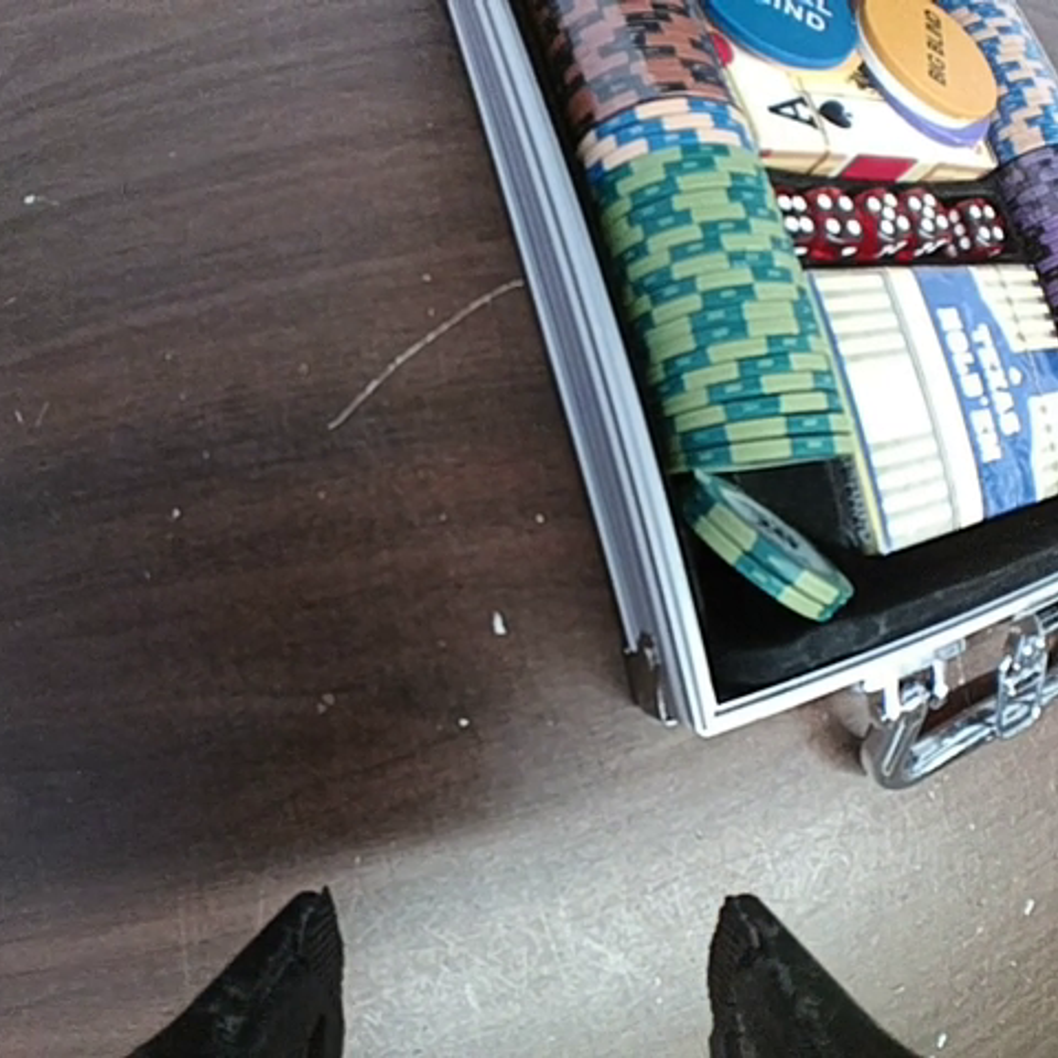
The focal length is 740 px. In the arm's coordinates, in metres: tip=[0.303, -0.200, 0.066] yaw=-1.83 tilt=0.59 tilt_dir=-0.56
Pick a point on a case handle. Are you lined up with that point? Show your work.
Case handle: pixel (902, 754)
Spot straight below the gripper: (468, 837)
Gap right in the picture ≈ 0.099 m
Gap up in the picture ≈ 0.015 m
Picture right, in the arm's axes = (cos(yaw), sin(yaw)) = (cos(-1.83), sin(-1.83)) = (-0.256, -0.967)
Picture up, in the arm's axes = (-sin(yaw), cos(yaw)) = (0.967, -0.256)
Move = gap right × picture right + gap up × picture up = 0.099 × (-0.256, -0.967) + 0.015 × (0.967, -0.256) = (-0.011, -0.100) m
New position = tip + move = (0.303, -0.200) + (-0.011, -0.100) = (0.292, -0.300) m
Length of the move = √((-0.011)² + (-0.100)²) = 0.101 m
Lined up (within 0.02 m)? 0.101 ≥ 0.02, so no
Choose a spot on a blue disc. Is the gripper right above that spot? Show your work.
Blue disc: pixel (803, 34)
Spot straight below the gripper: (468, 837)
Gap right in the picture ≈ 0.076 m
Gap up in the picture ≈ 0.191 m
Picture right, in the arm's axes = (cos(yaw), sin(yaw)) = (cos(-1.83), sin(-1.83)) = (-0.256, -0.967)
Picture up, in the arm's axes = (-sin(yaw), cos(yaw)) = (0.967, -0.256)
Move = gap right × picture right + gap up × picture up = 0.076 × (-0.256, -0.967) + 0.191 × (0.967, -0.256) = (0.165, -0.122) m
New position = tip + move = (0.303, -0.200) + (0.165, -0.122) = (0.468, -0.322) m
Length of the move = √(0.165² + (-0.122)²) = 0.205 m
Lined up (within 0.02 m)? 0.205 ≥ 0.02, so no
